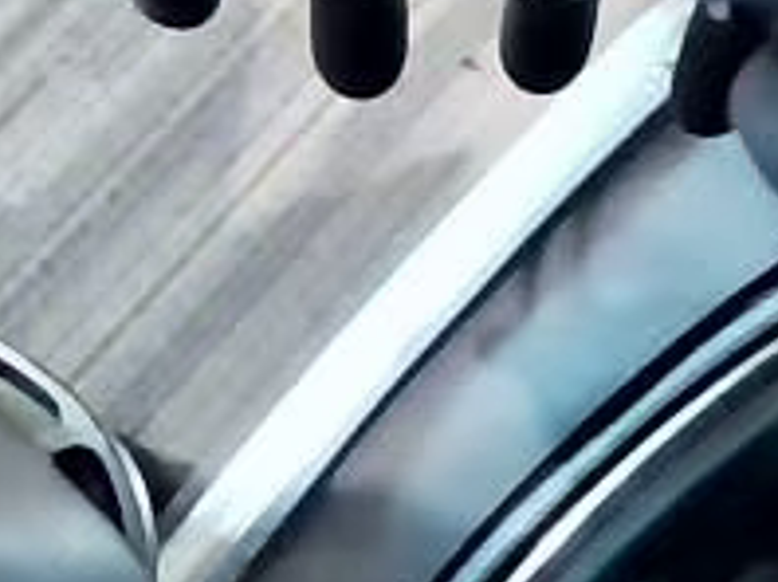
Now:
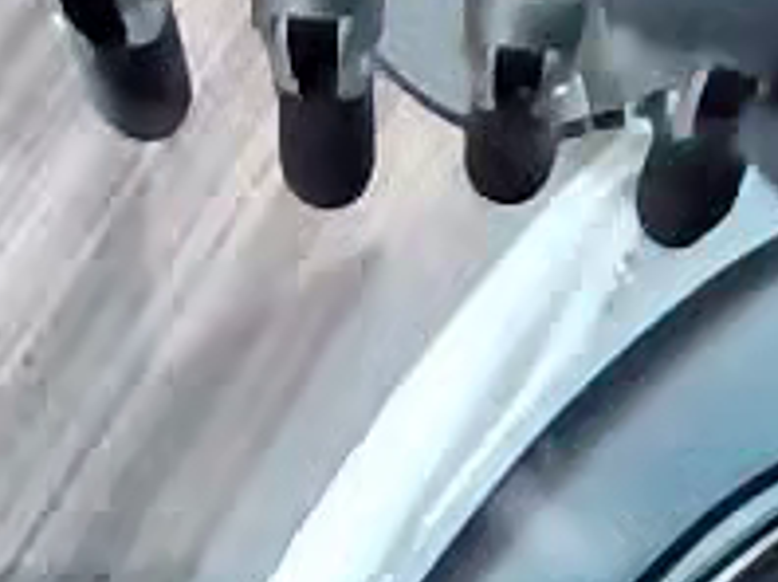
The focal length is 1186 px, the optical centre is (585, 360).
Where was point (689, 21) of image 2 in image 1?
on the gripper
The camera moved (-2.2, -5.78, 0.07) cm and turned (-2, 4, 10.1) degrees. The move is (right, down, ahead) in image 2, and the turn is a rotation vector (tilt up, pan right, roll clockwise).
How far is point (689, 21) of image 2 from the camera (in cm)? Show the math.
Match in image 1: it moves with the camera, so can't triangulate
Depth ≈ 6.8 cm
